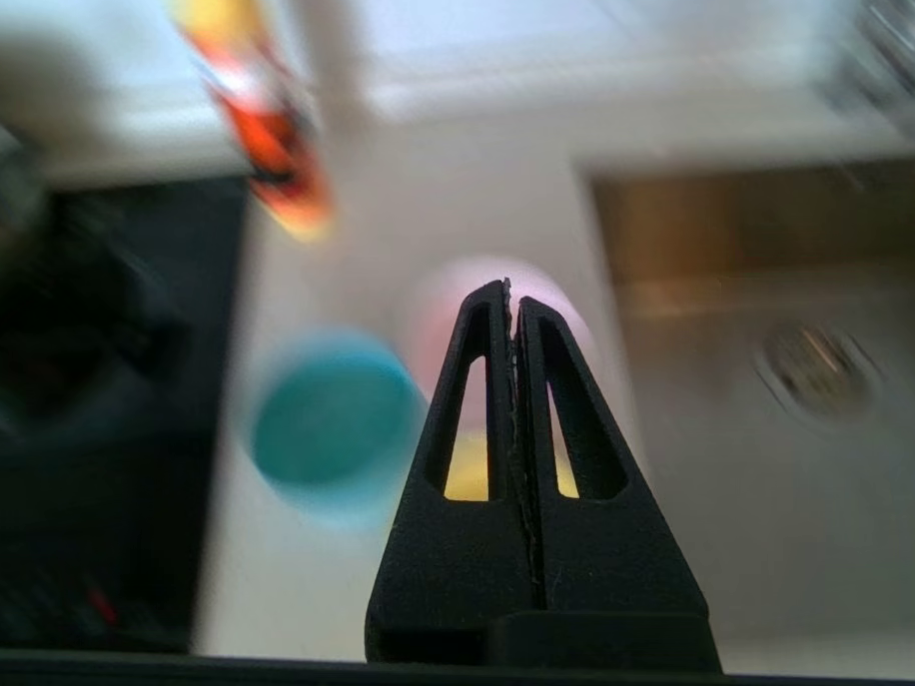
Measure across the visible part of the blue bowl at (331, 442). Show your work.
Physical size ≈ 11.6 cm
Edges: (297, 509), (383, 344)
Apparent size = √((383 − 297)² + (509 − 344)²) = 186 px
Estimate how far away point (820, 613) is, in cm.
54.9
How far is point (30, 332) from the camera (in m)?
0.524
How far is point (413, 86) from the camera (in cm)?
61.9
